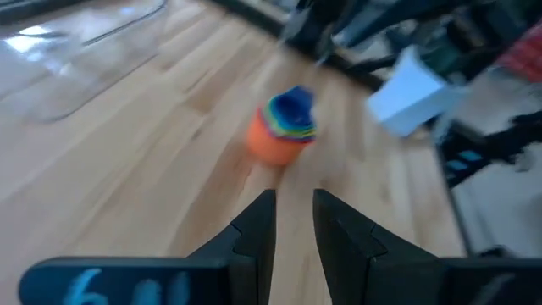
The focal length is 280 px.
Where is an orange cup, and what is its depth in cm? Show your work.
Position in the image: (277, 151)
Edge pixels: (248, 127), (296, 158)
Span in pixels = √((296 - 248)² + (158 - 127)²) = 57 px
Real span ≈ 7.8 cm
Depth = focal length × real span / span in pixels = 280 × 7.8 / 57 = 38.3 cm
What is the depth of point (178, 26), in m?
0.523
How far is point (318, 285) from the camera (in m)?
0.293
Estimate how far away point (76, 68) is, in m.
0.352
